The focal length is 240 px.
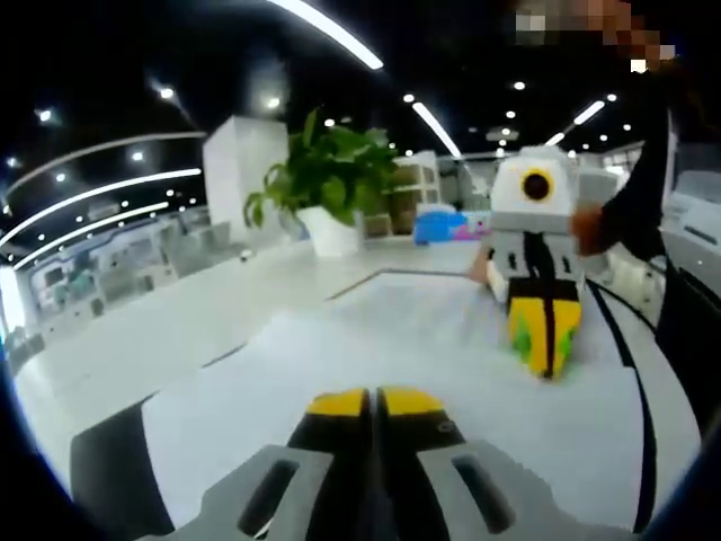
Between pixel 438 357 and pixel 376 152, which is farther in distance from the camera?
pixel 376 152

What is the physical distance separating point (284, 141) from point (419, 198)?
141.06 inches

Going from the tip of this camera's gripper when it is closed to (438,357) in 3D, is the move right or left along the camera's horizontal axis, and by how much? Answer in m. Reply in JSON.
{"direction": "right", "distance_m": 0.050}

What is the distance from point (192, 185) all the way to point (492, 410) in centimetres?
577.9

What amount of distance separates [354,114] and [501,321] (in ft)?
14.249

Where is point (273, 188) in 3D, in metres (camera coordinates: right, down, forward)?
(-0.220, -0.199, 0.487)

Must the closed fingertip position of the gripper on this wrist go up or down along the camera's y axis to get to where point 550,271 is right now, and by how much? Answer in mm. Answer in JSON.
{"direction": "up", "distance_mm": 54}

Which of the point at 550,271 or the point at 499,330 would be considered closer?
the point at 550,271

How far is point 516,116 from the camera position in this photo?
3081 millimetres

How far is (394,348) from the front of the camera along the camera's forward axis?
176 millimetres

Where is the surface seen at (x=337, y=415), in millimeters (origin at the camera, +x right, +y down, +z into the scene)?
(-12, 51, 78)

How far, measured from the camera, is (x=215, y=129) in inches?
104.20

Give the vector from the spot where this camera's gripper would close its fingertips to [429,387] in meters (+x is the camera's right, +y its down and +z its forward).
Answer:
(0.038, 0.015, 0.005)

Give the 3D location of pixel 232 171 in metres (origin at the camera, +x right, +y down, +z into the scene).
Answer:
(-1.828, -1.390, 2.588)

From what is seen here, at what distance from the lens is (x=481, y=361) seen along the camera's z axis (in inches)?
5.55

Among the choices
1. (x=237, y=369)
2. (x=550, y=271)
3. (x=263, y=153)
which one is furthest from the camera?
(x=263, y=153)

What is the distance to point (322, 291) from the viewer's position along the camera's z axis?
0.338 meters

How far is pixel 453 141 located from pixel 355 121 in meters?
2.155

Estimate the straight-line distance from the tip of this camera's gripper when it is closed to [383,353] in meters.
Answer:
0.051

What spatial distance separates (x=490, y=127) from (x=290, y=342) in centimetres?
525.6

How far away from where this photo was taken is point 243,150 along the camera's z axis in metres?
2.593

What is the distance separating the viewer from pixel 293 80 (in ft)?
7.316

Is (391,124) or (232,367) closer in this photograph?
(232,367)

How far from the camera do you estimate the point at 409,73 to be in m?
2.343

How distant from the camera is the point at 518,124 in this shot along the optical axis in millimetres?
3375

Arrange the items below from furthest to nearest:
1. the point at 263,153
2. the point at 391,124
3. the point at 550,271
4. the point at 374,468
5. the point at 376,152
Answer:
1. the point at 391,124
2. the point at 263,153
3. the point at 376,152
4. the point at 550,271
5. the point at 374,468

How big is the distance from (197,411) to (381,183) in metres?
0.520
